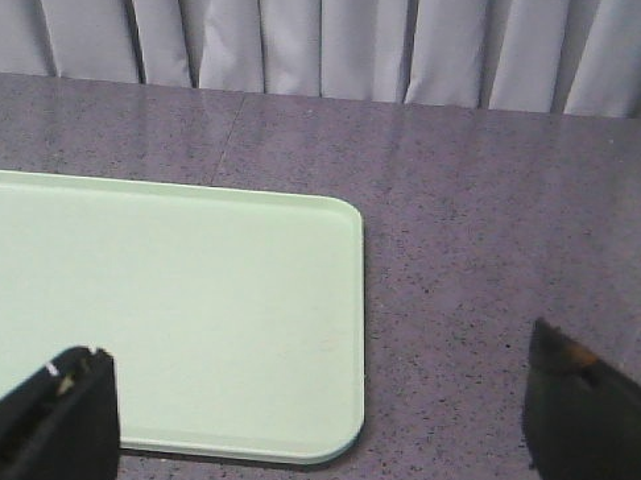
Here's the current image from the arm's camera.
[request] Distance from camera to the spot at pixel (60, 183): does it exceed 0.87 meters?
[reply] no
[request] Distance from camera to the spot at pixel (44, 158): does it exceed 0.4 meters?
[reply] yes
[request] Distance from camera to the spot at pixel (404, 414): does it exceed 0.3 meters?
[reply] yes
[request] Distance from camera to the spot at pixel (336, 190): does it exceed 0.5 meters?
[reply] yes
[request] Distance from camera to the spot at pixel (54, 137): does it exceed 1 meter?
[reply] no
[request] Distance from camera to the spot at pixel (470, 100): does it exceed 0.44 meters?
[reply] yes
